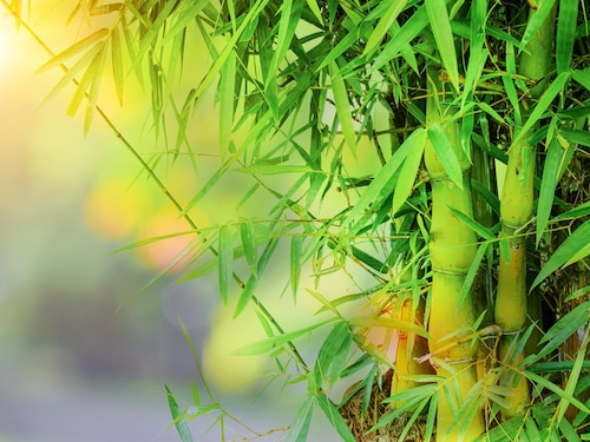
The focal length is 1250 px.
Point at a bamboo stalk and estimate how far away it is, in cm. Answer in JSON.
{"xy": [408, 341], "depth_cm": 198.5}
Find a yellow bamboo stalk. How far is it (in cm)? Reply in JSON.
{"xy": [513, 268], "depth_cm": 185.0}
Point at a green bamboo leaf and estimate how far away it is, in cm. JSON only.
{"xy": [286, 19], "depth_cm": 172.6}
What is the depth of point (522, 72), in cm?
176.5
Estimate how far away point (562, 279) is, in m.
1.989
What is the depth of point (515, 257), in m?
1.845
